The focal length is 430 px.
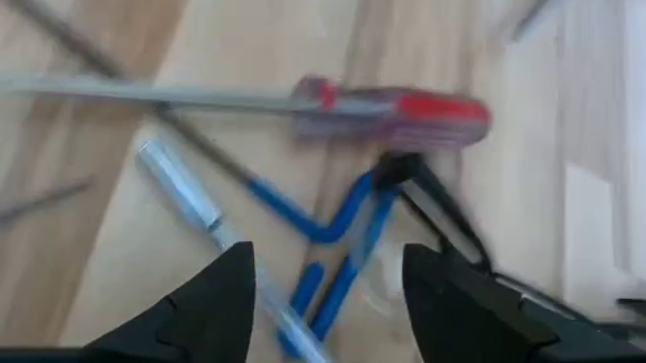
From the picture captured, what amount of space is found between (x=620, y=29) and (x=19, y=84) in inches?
14.32

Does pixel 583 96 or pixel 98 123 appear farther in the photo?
pixel 583 96

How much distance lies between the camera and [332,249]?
157 mm

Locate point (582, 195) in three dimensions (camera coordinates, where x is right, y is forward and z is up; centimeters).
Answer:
(14.5, 24.6, -0.8)

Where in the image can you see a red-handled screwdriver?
(392, 108)

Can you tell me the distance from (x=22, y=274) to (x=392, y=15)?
179mm

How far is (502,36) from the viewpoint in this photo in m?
0.240

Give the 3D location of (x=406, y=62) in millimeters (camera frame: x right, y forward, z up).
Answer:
(38, 198, 55)

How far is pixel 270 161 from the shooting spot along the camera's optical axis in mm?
152

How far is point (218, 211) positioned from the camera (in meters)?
0.138

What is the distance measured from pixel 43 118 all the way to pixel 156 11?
0.175 feet

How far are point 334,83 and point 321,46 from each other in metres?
0.016

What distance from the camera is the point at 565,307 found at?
0.710 ft

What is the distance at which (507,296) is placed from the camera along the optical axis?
76 millimetres

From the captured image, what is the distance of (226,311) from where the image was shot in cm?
7.3

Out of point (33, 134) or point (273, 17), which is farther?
point (273, 17)

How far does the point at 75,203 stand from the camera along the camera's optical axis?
0.384 feet

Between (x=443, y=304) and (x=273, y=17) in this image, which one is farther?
(x=273, y=17)
